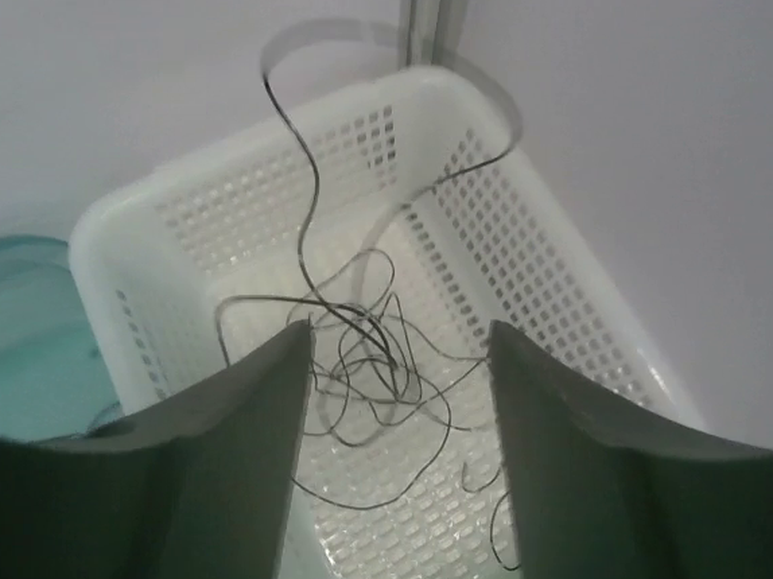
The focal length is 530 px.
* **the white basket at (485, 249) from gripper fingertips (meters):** 0.269
